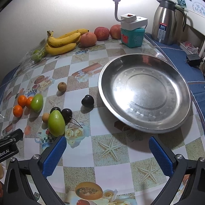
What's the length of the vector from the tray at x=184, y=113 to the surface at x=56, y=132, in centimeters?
26.4 cm

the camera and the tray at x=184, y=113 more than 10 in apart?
No

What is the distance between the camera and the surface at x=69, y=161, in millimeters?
157 mm

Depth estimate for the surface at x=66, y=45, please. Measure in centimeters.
34.6 cm

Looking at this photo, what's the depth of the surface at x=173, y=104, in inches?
7.5 in

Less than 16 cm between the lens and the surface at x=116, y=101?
No

